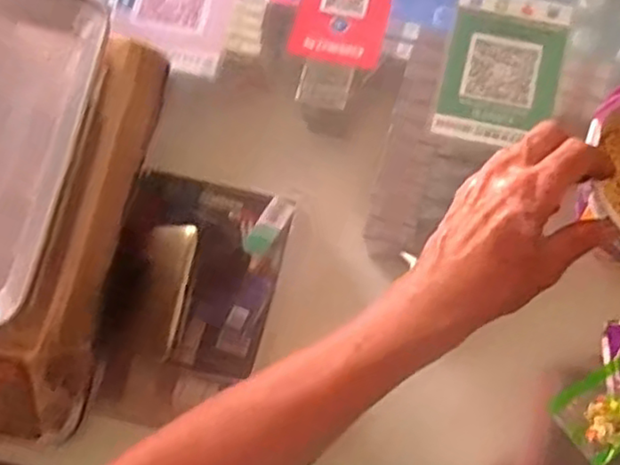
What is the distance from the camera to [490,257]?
37.4 cm

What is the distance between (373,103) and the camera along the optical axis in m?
0.764

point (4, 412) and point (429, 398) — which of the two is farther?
point (429, 398)

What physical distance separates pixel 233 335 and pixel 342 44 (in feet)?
1.051

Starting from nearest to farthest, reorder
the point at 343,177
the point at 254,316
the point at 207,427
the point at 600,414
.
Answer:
the point at 207,427
the point at 600,414
the point at 254,316
the point at 343,177

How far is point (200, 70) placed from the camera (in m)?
0.612

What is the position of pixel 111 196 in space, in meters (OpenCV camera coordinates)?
(-0.141, -0.024, 0.522)

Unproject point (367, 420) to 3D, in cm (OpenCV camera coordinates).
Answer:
(5.7, 18.5, 64.6)

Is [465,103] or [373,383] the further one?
[465,103]

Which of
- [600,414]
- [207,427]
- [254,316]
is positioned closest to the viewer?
[207,427]

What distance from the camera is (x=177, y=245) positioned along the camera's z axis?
0.750m

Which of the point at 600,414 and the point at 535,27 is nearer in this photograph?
the point at 600,414

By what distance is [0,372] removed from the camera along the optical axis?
482 mm

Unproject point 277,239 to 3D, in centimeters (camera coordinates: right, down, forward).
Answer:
(-3.3, 1.0, 77.1)

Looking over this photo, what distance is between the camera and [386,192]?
0.758 meters

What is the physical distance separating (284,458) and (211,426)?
0.044 m

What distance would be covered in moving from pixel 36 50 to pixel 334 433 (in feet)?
1.599

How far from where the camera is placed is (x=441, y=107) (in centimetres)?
58.2

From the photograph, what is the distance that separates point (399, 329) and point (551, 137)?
15.1 cm

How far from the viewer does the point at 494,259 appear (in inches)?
14.69

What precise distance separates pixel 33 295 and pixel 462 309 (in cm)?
29.4

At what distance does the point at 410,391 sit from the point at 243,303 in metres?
0.203

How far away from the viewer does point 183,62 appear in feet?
1.986
